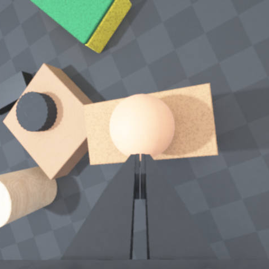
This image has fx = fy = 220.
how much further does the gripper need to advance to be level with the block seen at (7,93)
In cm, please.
20.3 centimetres

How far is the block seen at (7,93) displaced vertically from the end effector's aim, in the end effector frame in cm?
1.1 centimetres up

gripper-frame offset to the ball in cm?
0.1 centimetres to the right, then 1.9 centimetres up, then 1.9 centimetres forward

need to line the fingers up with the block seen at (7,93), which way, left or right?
left

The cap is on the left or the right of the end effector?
left

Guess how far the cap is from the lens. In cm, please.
26.2 centimetres

